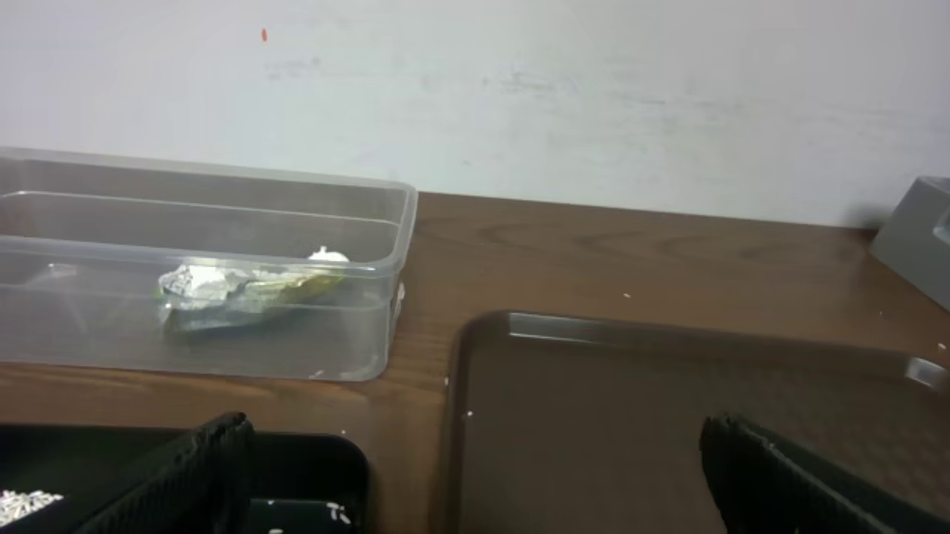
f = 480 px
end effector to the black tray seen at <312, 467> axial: 10.3 centimetres.
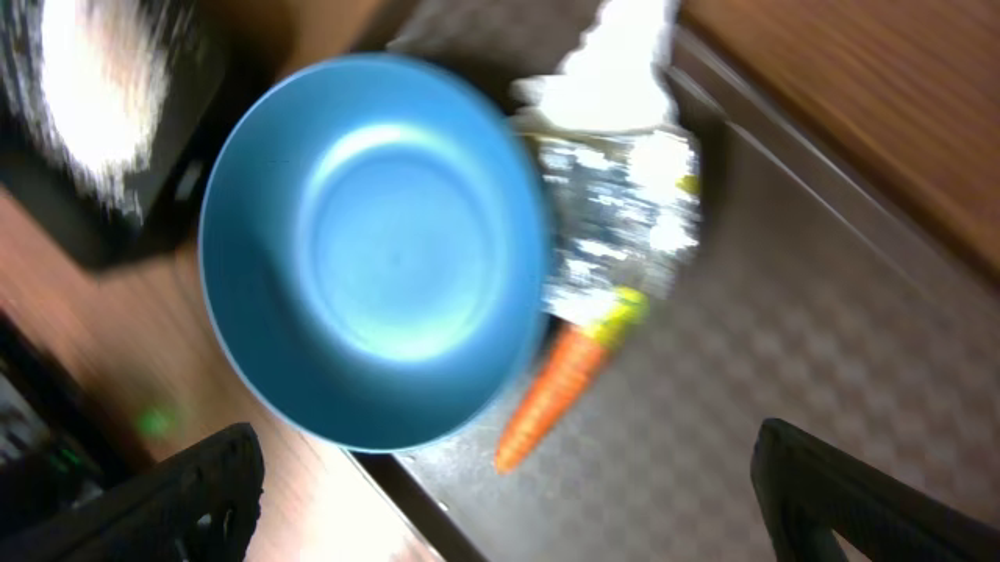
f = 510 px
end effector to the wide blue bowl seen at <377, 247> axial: 21.1 centimetres.
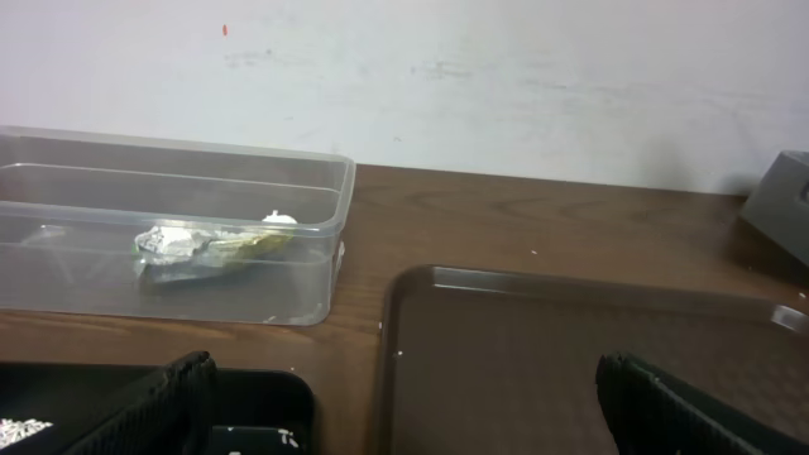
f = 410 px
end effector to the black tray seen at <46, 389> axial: 9.7 centimetres.
